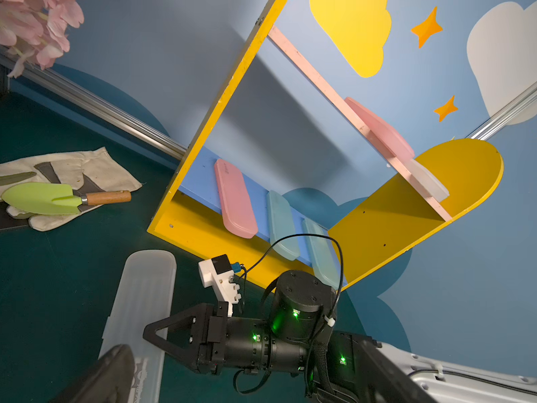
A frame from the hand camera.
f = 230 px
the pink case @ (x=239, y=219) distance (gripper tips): 340 mm.
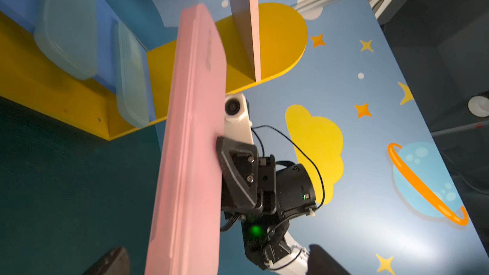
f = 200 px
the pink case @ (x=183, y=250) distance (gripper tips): 27 mm.
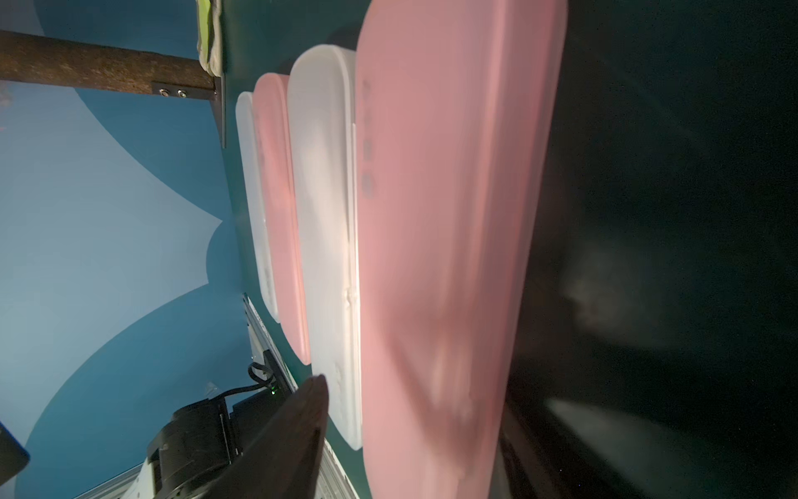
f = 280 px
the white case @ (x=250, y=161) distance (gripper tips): 250 mm.
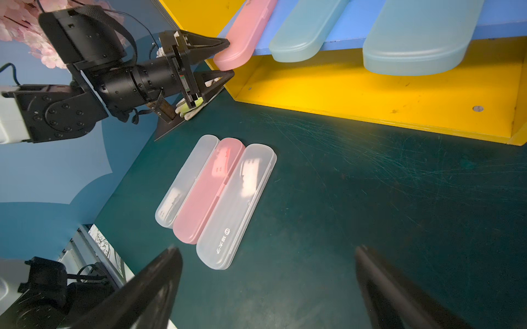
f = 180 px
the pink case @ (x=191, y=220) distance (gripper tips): 319 mm.
